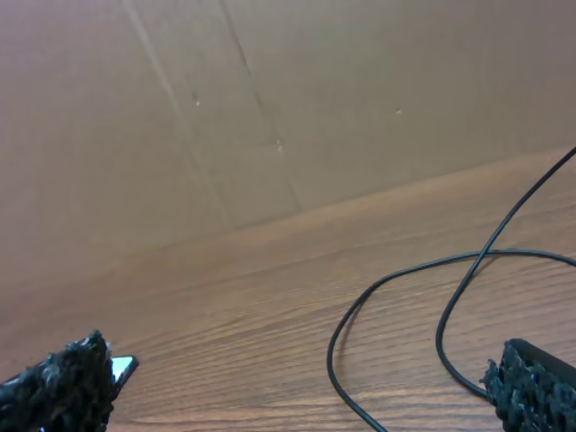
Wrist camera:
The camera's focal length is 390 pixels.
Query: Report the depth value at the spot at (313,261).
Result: About 51.0 cm
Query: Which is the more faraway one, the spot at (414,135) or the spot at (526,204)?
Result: The spot at (414,135)
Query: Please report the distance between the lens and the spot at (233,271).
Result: About 56.6 cm
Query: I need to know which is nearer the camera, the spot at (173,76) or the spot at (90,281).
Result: The spot at (173,76)
